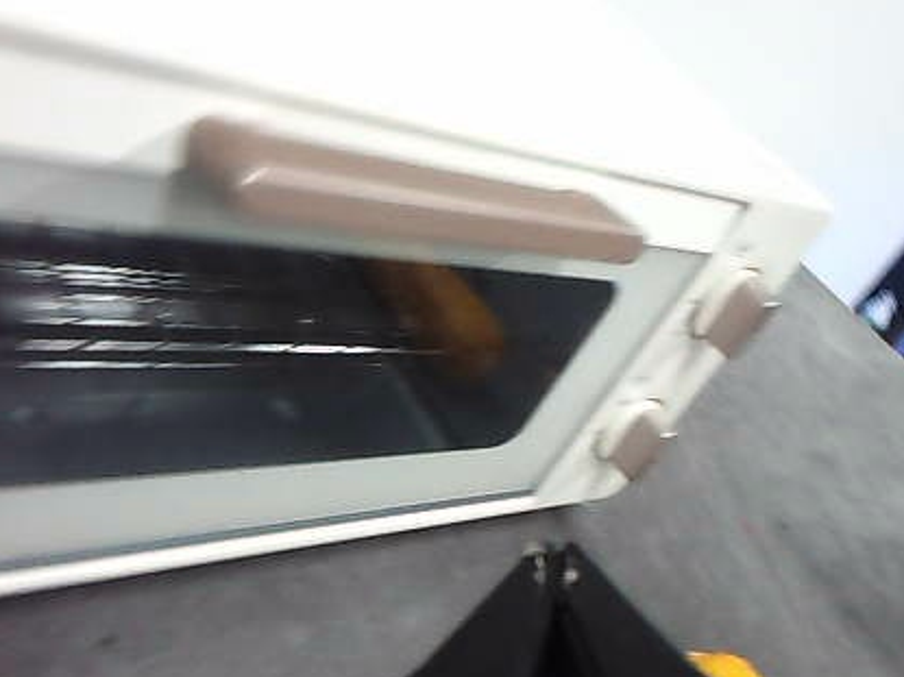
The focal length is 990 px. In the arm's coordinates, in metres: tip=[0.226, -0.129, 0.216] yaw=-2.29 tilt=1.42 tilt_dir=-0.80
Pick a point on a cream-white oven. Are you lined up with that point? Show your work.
Cream-white oven: at (458, 234)
Where the gripper would land if lowered straight down: below the image
Offset right in the image ≈ -0.020 m
Offset up in the image ≈ 0.141 m
Image right, in the arm's axes = (cos(yaw), sin(yaw)) = (cos(-2.29), sin(-2.29)) = (-0.659, -0.752)
Image up, in the arm's axes = (-sin(yaw), cos(yaw)) = (0.752, -0.659)
Move = offset right × image right + offset up × image up = -0.020 × (-0.659, -0.752) + 0.141 × (0.752, -0.659) = (0.119, -0.078) m
Target = tip + move = (0.226, -0.129) + (0.119, -0.078) = (0.345, -0.207) m
Distance to move = √(0.119² + (-0.078)²) = 0.142 m
Lined up (within 0.02 m)? 0.142 ≥ 0.02, so no
